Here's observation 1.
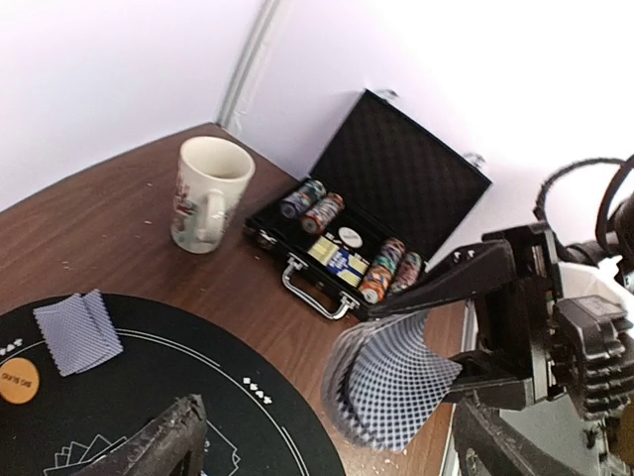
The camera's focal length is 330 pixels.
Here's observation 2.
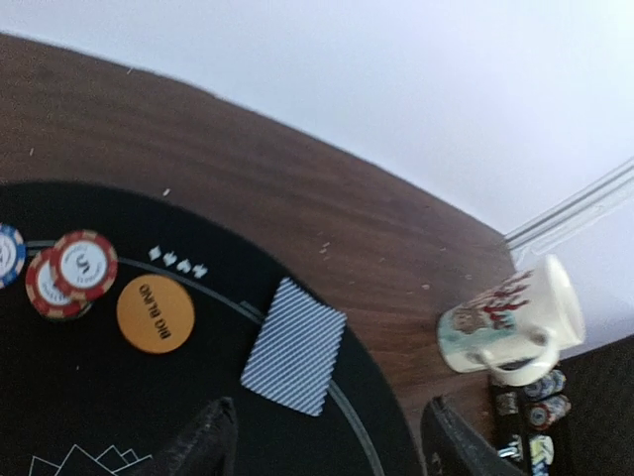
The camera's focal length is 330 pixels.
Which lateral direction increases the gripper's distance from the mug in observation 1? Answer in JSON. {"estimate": "right"}
